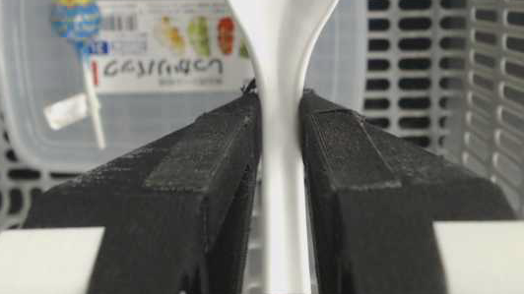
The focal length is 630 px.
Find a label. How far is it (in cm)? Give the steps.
Location: (156, 45)
Edges: (168, 0), (170, 92)
Apparent size = sqrt((170 - 168)^2 + (92 - 0)^2) = 92 px
Actual size ≈ 5.3 cm
Distance = focal length * actual size / apparent size = 630 * 5.3 / 92 = 36.3 cm
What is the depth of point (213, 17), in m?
0.36
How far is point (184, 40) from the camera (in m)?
0.36
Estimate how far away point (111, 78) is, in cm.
36.5
